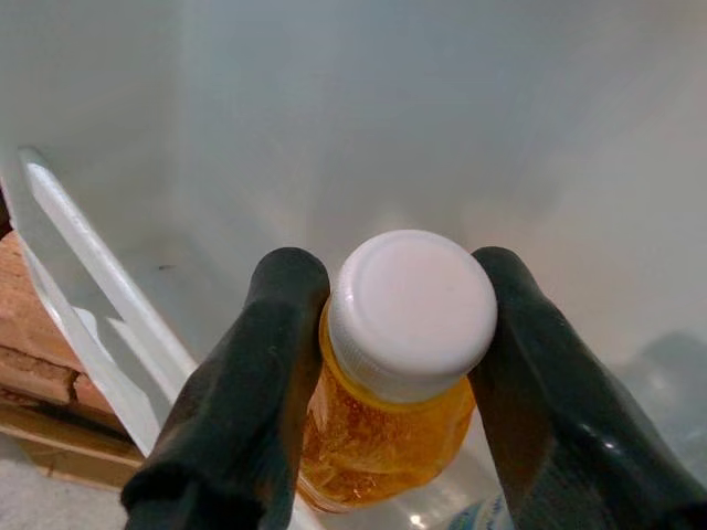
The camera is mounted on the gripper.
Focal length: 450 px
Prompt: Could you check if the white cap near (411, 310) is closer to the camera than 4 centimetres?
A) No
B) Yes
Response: A

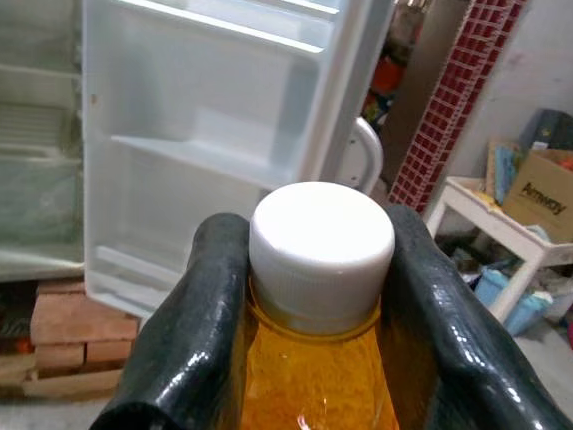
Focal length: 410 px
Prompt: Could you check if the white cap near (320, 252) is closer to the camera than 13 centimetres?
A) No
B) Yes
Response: B

